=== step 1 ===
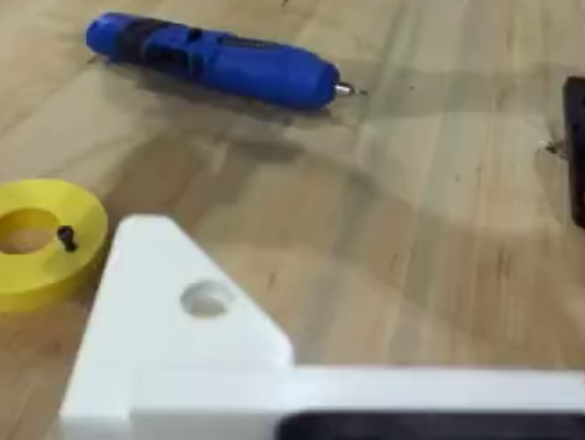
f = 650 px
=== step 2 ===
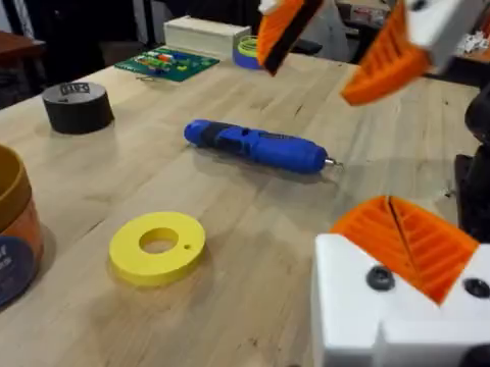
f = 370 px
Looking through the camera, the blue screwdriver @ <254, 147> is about 0.499 metres away.
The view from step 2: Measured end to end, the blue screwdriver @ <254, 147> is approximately 0.217 metres.
